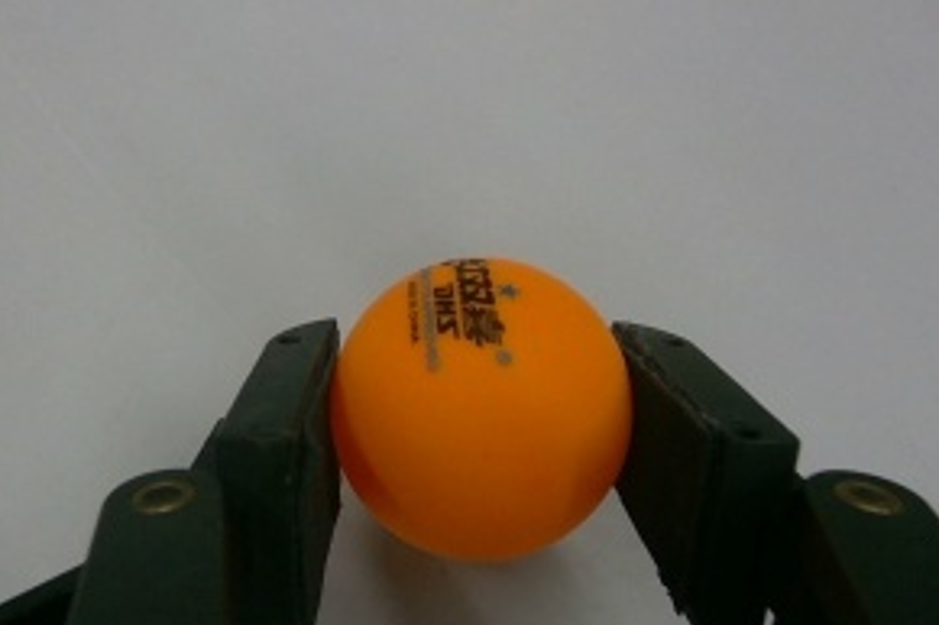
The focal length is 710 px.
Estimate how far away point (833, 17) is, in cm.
18.8
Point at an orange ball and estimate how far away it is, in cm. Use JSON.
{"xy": [480, 393], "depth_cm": 6.4}
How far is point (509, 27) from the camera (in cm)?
17.2
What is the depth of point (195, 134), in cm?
14.9
